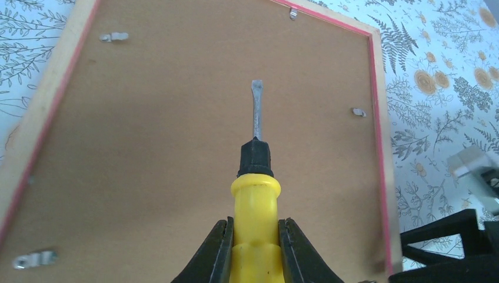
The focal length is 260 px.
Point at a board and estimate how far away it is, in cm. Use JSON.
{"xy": [127, 198], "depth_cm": 19.0}
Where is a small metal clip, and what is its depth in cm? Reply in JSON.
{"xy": [293, 13], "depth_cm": 31.9}
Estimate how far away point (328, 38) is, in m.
0.330
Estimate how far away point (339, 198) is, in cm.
26.0
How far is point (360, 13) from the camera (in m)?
0.371
